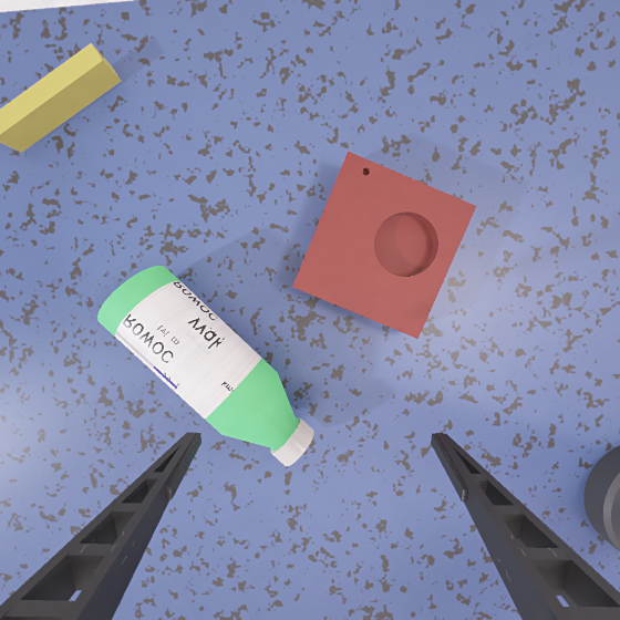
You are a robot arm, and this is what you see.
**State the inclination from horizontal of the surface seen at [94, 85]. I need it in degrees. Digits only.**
90

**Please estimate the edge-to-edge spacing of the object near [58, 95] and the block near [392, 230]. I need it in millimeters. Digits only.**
173

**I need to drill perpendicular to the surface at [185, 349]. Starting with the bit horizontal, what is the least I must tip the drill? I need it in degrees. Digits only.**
75

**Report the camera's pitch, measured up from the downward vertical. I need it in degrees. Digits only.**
4

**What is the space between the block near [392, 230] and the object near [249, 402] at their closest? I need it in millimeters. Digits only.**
50

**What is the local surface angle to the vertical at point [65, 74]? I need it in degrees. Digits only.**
90

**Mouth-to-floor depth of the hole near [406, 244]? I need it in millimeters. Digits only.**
9

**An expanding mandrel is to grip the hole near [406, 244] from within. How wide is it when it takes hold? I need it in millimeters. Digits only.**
42

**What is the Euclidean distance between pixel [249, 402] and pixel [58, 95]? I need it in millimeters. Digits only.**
241

